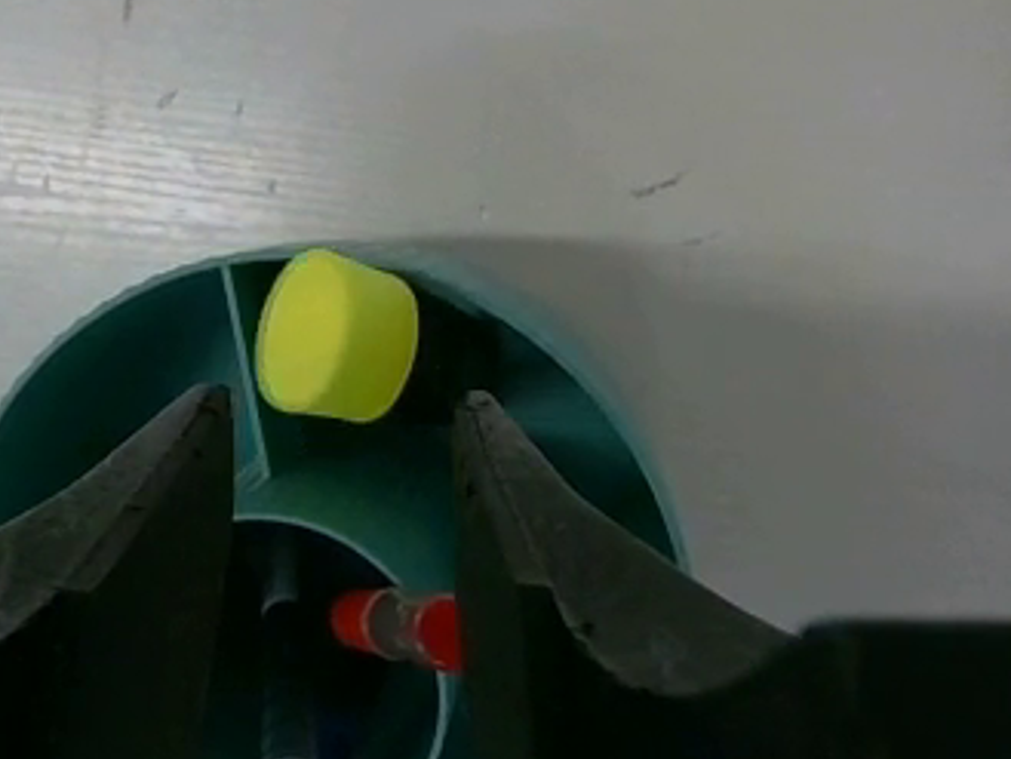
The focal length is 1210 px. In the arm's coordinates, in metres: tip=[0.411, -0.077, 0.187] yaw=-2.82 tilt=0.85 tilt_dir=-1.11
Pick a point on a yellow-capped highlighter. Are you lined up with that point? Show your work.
Yellow-capped highlighter: pixel (339, 318)
Where the gripper would land, going straight down: (409, 361)
Error right in the image ≈ -0.011 m
Error up in the image ≈ 0.008 m
Image right, in the arm's axes = (cos(yaw), sin(yaw)) = (cos(-2.82), sin(-2.82)) = (-0.949, -0.316)
Image up, in the arm's axes = (-sin(yaw), cos(yaw)) = (0.316, -0.949)
Move = error right * image right + error up * image up = -0.011 * (-0.949, -0.316) + 0.008 * (0.316, -0.949) = (0.013, -0.004) m
New position = tip + move = (0.411, -0.077) + (0.013, -0.004) = (0.424, -0.081) m
Distance to move = sqrt(0.013^2 + (-0.004)^2) = 0.014 m
Lined up (within 0.02 m)? 0.014 < 0.02, so yes
